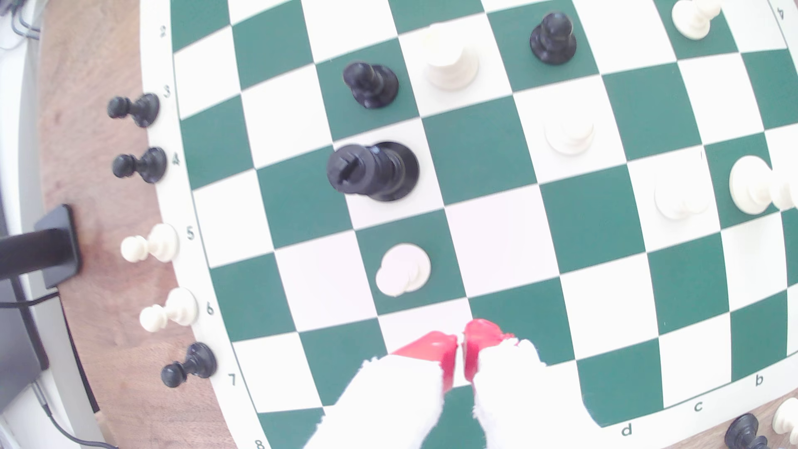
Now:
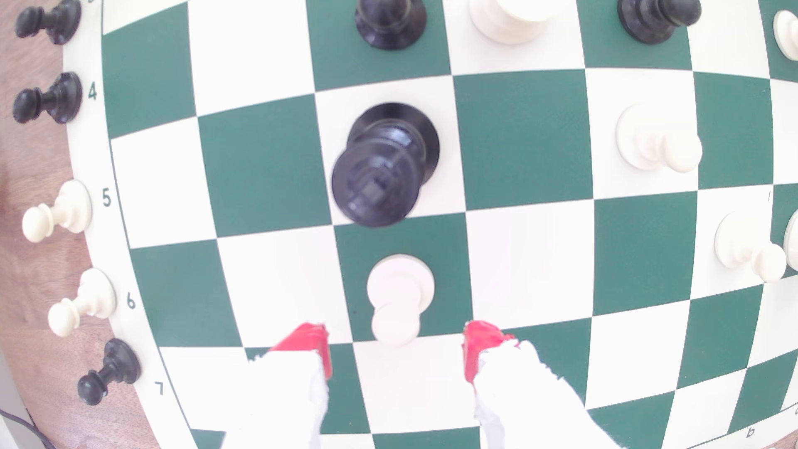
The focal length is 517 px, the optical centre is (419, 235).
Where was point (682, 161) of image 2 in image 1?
[575, 128]
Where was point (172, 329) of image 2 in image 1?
[243, 326]
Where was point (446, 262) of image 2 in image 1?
[436, 245]
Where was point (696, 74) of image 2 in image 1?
[604, 76]
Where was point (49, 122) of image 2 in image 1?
[140, 183]
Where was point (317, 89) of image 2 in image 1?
[333, 140]
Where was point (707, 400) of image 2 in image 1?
[698, 345]
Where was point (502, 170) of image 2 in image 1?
[465, 174]
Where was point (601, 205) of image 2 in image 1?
[545, 187]
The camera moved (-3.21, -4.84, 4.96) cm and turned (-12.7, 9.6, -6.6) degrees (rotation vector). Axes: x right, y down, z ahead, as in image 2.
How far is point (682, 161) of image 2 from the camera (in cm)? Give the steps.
Same point in image 1: (575, 128)
Lens distortion: too large to triangulate
Depth by eye ≈ 10.8 cm
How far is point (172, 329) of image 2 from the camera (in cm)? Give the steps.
Same point in image 1: (243, 326)
Lens distortion: too large to triangulate
Depth by eye ≈ 15.6 cm
